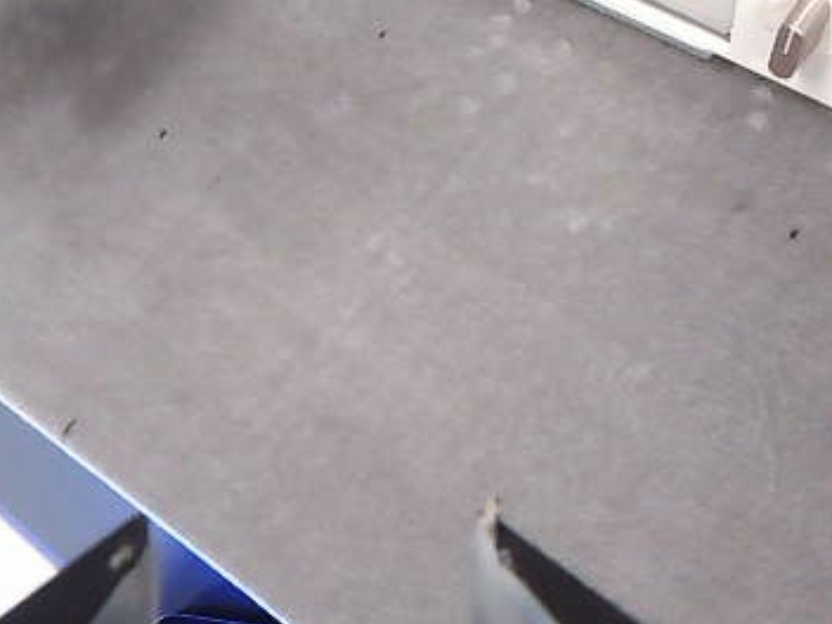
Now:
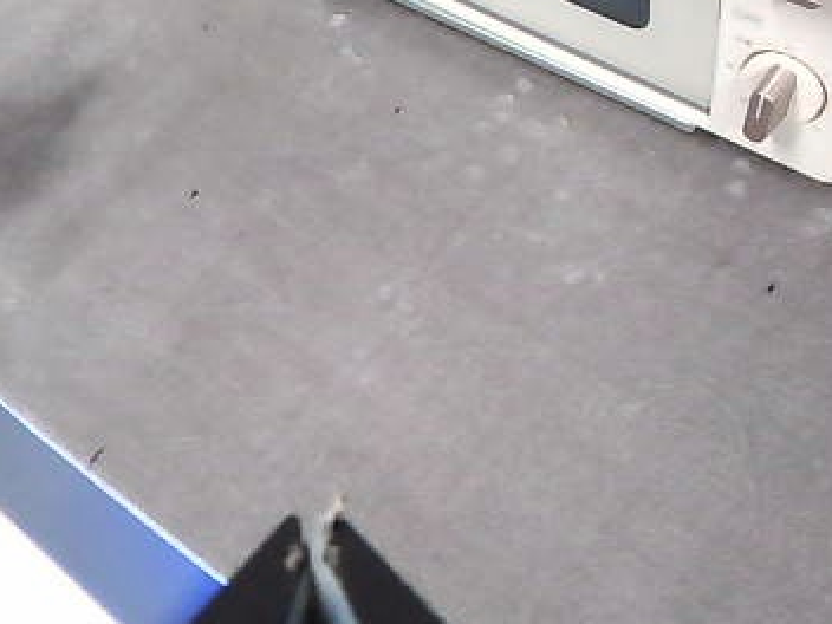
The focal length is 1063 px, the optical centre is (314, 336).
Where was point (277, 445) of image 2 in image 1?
[261, 414]
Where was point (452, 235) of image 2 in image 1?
[444, 177]
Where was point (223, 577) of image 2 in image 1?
[208, 558]
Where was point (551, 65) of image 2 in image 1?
out of view
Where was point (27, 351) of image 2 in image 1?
out of view
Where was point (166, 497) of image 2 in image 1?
[145, 472]
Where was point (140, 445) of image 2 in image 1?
[115, 416]
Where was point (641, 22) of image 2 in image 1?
out of view
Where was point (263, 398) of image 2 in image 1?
[244, 363]
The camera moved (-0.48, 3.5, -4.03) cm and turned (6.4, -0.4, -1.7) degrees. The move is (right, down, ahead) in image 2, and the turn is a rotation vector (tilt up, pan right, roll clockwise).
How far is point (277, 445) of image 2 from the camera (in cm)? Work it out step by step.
Same point in image 1: (261, 414)
Lens distortion: small
With the camera's turn undone = (261, 414) rotated by (-6.4, 0.4, 1.7) degrees = (264, 533)
Parallax in y = 533 - 445 = 88 px
Pixels from centre = 533 - 336 = 197 px
Depth = (focal length · move down - pixels from centre · move ahead) / parallax = (1063 · 3.5 - 197 · (-4.03)) / 88 = (3720.5 - (-793.91)) / 88 = 4514.41 / 88 = 51.3 cm
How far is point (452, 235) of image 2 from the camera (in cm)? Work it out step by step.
Same point in image 1: (444, 177)
Lens distortion: small
With the camera's turn undone = (444, 177) rotated by (-6.4, 0.4, 1.7) degrees = (453, 301)
Parallax in y = 301 - 235 = 66 px
Pixels from centre = 301 - 336 = -35 px
Depth = (focal length · move down - pixels from centre · move ahead) / parallax = (1063 · 3.5 - (-35) · (-4.03)) / 66 = (3720.5 - 141.05) / 66 = 3579.45 / 66 = 54.2 cm
